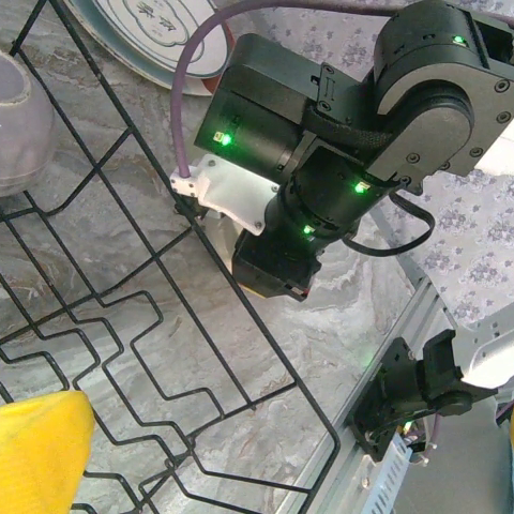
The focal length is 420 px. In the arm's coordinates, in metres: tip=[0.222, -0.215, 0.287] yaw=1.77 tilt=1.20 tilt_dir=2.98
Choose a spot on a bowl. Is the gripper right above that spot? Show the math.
Bowl: pixel (1, 112)
Spot straight below the gripper: (5, 498)
Error right in the picture ≈ -0.097 m
Error up in the picture ≈ 0.203 m
Picture right, in the arm's axes = (cos(yaw), sin(yaw)) = (cos(1.77), sin(1.77)) = (-0.198, 0.980)
Picture up, in the arm's axes = (-sin(yaw), cos(yaw)) = (-0.980, -0.198)
Move = error right × picture right + error up × picture up = -0.097 × (-0.198, 0.980) + 0.203 × (-0.980, -0.198) = (-0.180, -0.135) m
Goal = tip + move = (0.222, -0.215) + (-0.180, -0.135) = (0.042, -0.350) m
Distance to move = √((-0.180)² + (-0.135)²) = 0.225 m
Lined up (within 0.02 m)? 0.225 ≥ 0.02, so no
